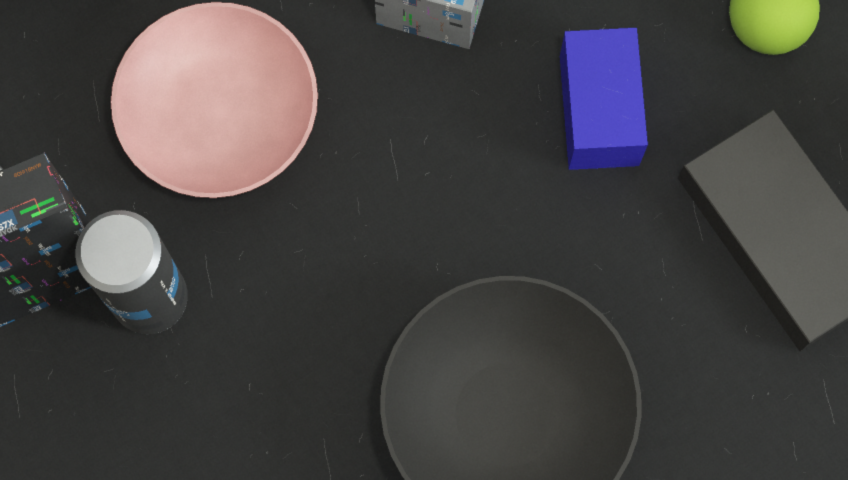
Q1. Depth estimate for the can at 132,271, please.
A1. 1.068m

Q2. Distance, the bowl at 214,99 to the block at 603,98?
A2. 0.276m

Q3. Estimate the camera's range to the spot at pixel 499,328.
A3. 1.181m

Q4. I want to know how far the box at 777,224 is from the camera.
A4. 1.180m

